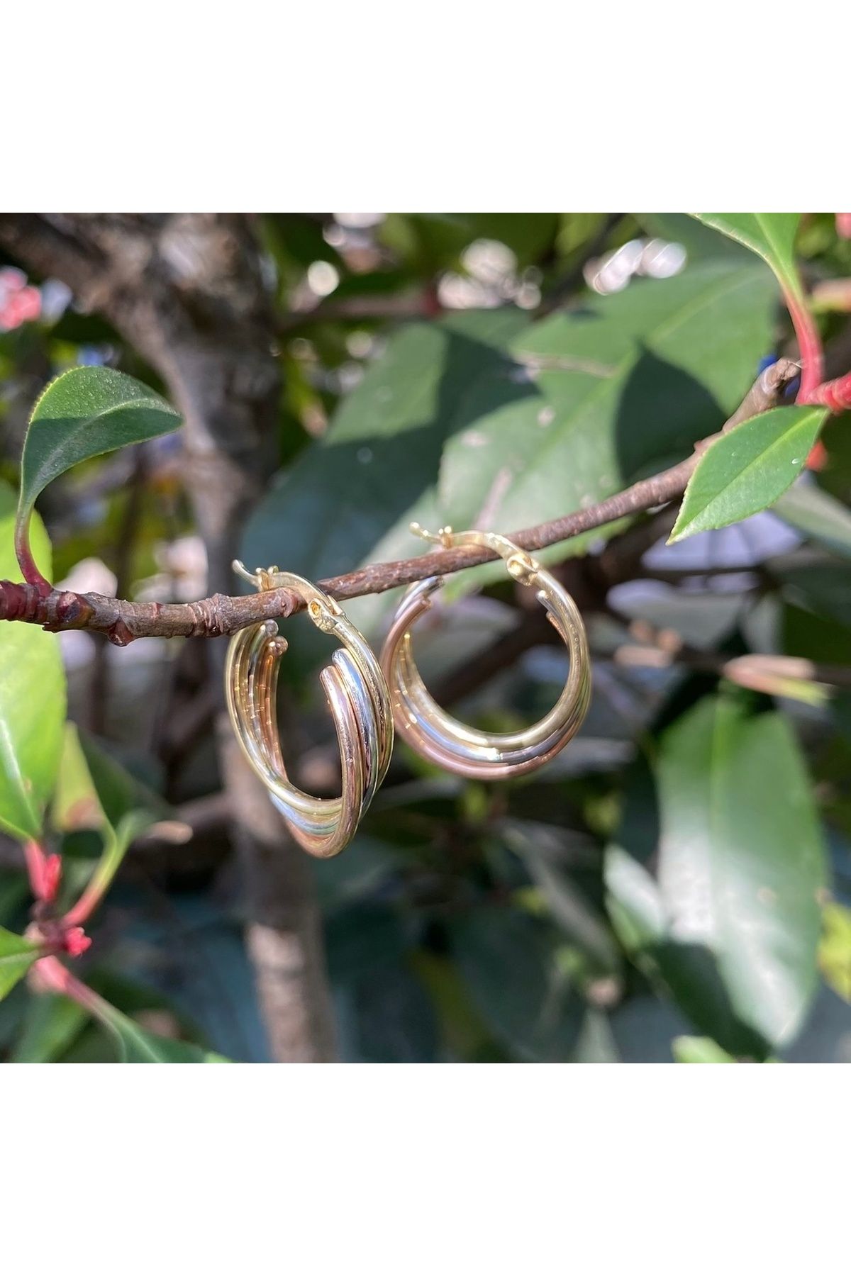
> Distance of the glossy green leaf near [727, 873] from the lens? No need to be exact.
About 26 centimetres.
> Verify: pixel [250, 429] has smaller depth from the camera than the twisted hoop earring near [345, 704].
No.
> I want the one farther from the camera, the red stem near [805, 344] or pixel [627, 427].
Pixel [627, 427].
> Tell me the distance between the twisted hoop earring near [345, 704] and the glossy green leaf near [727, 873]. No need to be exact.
About 12 centimetres.
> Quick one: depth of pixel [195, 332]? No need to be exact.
About 25 centimetres.
